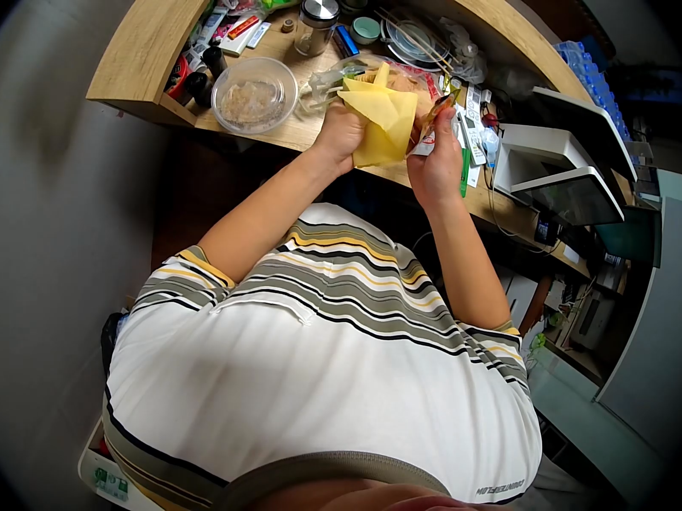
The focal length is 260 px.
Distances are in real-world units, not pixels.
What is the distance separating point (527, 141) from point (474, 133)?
6.09 inches

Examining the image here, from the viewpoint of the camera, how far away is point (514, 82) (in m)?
0.492

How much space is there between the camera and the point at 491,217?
2.306 ft

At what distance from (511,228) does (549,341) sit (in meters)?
1.274

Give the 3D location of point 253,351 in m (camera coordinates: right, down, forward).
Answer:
(-0.065, 0.072, 0.178)

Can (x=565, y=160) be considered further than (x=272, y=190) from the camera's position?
Yes

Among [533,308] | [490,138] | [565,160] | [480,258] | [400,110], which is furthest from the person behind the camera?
[533,308]

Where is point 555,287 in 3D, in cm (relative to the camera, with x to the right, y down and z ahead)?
(129.6, 20.2, 117.2)

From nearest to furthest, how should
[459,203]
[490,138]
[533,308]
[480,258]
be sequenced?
1. [459,203]
2. [480,258]
3. [490,138]
4. [533,308]

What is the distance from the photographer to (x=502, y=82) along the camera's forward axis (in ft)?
1.699

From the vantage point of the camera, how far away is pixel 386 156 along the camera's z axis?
0.960ft

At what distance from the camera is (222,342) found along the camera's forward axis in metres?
0.182

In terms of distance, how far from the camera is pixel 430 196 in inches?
11.73

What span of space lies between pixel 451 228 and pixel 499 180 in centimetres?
49.9

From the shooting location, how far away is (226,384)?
0.155m

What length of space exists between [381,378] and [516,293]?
5.287 feet

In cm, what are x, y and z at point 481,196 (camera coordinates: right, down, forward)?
(41.3, -17.1, 67.7)

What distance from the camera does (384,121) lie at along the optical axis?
261 mm

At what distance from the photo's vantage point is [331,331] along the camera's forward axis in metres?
0.211

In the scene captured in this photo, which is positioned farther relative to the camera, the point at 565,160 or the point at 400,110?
the point at 565,160

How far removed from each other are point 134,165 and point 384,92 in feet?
4.466

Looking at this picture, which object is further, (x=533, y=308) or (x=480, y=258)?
(x=533, y=308)

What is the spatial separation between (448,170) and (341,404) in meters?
0.254
